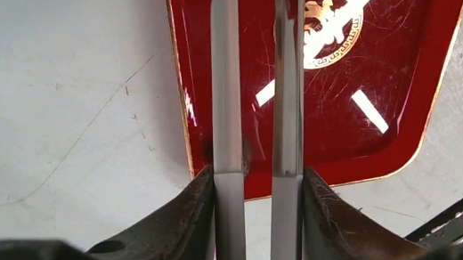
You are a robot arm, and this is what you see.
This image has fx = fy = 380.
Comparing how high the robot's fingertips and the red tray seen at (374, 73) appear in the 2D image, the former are lower.
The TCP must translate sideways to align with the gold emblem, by 4.3cm to the right.
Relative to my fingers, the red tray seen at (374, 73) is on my right.
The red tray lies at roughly 25.9cm from the camera.
